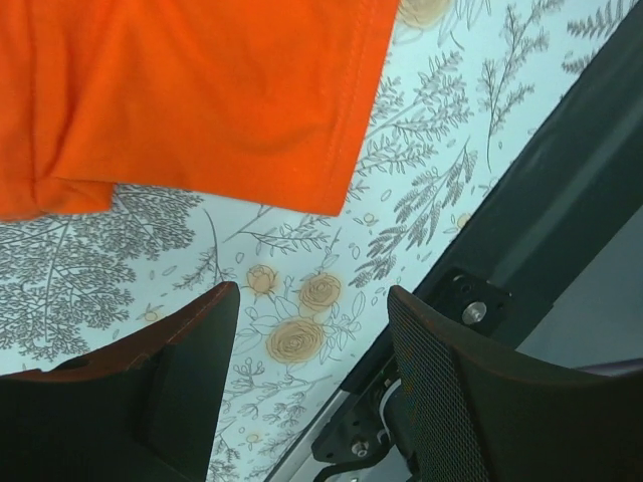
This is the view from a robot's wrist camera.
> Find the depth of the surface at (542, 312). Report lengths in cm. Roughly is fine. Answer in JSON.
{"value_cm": 32}
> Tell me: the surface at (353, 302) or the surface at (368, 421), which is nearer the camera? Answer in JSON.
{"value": "surface at (353, 302)"}
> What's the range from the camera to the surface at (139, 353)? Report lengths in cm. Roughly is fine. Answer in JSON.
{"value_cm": 8}
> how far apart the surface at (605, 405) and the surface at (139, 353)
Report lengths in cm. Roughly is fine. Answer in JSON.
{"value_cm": 8}
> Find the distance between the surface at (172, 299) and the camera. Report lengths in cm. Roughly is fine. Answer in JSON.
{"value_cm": 23}
